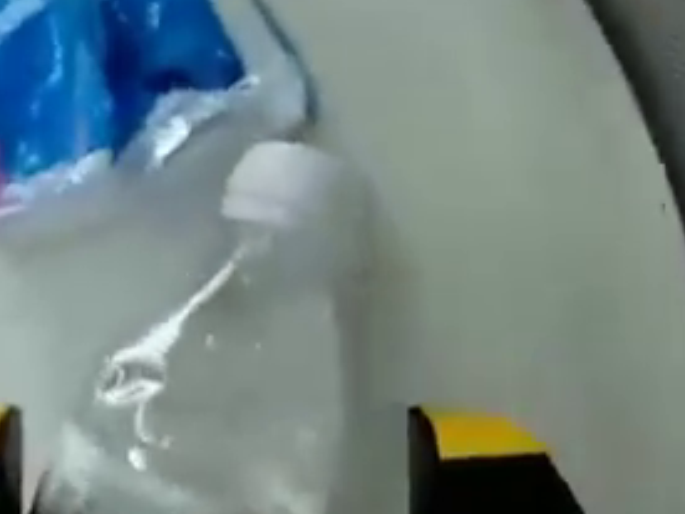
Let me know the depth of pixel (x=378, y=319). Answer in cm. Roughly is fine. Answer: 14cm.
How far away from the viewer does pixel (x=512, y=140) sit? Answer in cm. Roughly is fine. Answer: 15cm.
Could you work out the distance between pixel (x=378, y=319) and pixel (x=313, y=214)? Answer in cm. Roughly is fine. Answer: 5cm.
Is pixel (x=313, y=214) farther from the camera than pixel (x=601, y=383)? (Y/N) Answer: N.
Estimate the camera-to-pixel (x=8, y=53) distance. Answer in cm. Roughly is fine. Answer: 12cm.
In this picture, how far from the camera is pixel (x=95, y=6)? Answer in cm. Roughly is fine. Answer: 11cm.
